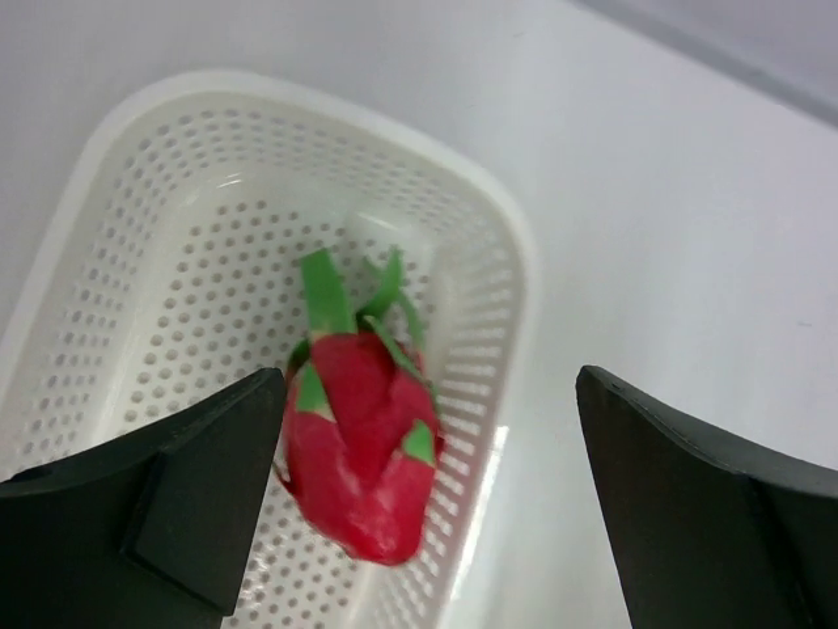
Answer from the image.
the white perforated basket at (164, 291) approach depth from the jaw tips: 130 millimetres
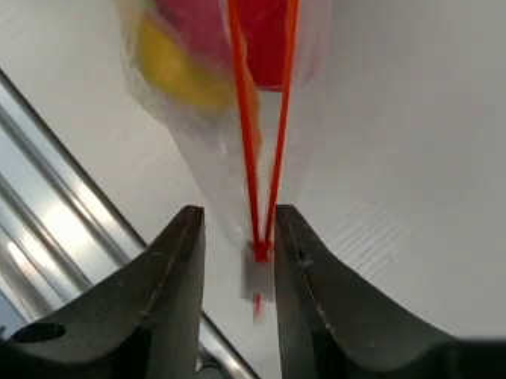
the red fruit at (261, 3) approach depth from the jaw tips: 41 millimetres
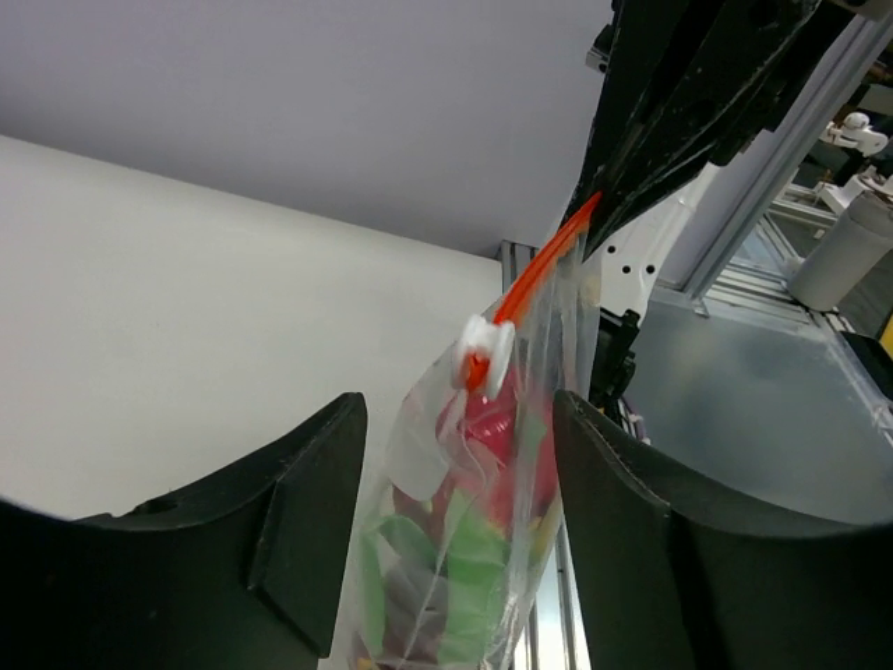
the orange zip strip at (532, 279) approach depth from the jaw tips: 36 millimetres
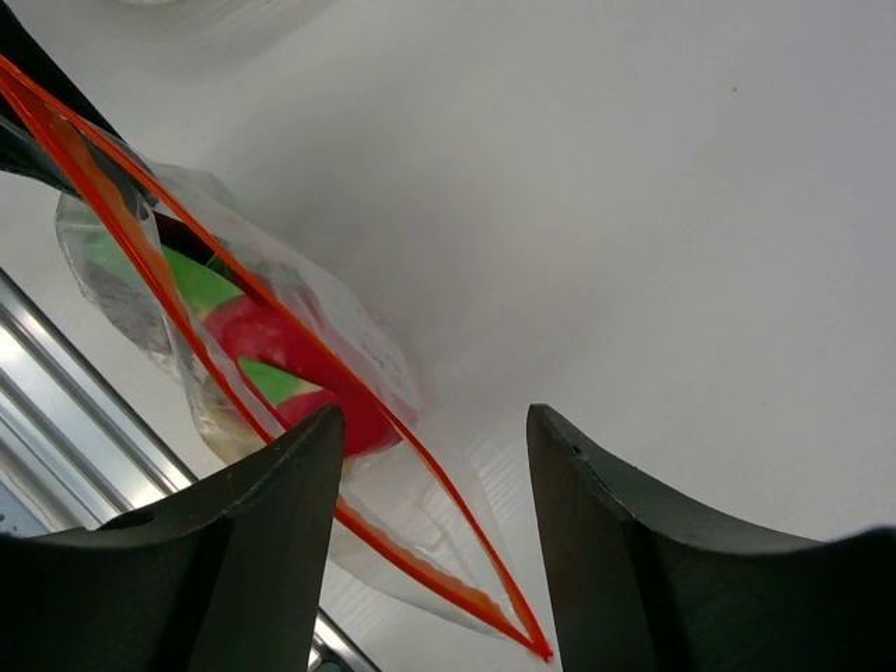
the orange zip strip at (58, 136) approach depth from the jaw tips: 28 millimetres
